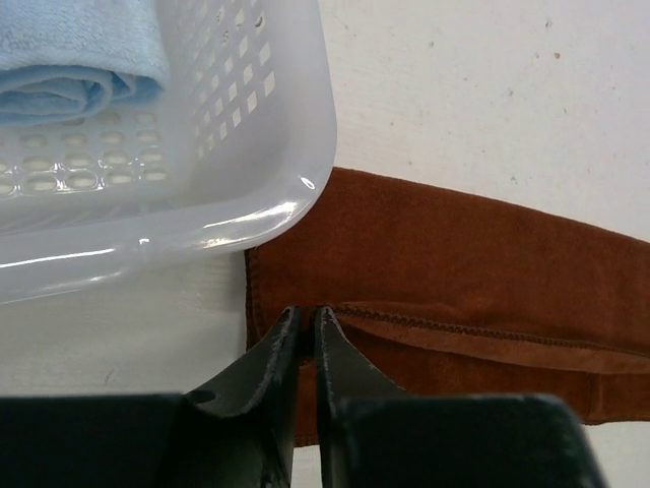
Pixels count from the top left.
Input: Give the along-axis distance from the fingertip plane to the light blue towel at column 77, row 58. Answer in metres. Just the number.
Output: 0.051
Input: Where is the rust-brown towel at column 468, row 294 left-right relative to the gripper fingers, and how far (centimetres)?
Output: right 9.7
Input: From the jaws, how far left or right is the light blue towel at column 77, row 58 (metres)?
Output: left 0.074
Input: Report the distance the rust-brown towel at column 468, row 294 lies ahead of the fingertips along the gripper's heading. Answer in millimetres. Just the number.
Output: 66
